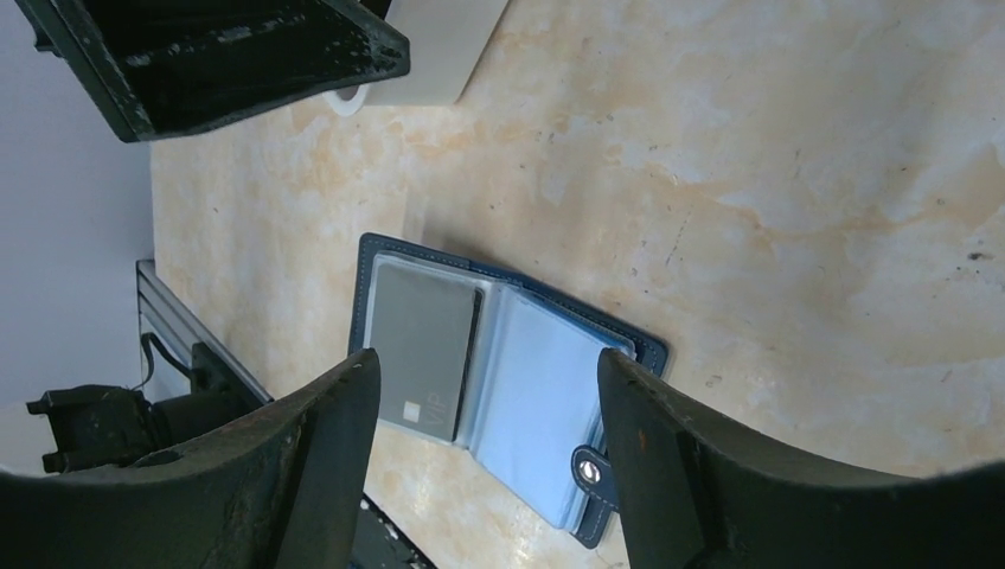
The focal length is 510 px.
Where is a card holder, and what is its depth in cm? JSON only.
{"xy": [479, 313], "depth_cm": 24.2}
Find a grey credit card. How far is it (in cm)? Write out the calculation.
Pixel: (423, 317)
Edges: (368, 342), (467, 361)
Size in the image = sqrt((467 - 368)^2 + (361 - 342)^2) = 101 px
Physical size: about 5.3 cm
Distance from the camera = focal length * physical size / size in the image = 510 * 5.3 / 101 = 26.8 cm
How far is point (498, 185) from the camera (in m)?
0.24
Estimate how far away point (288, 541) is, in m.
0.08
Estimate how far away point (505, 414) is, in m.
0.24
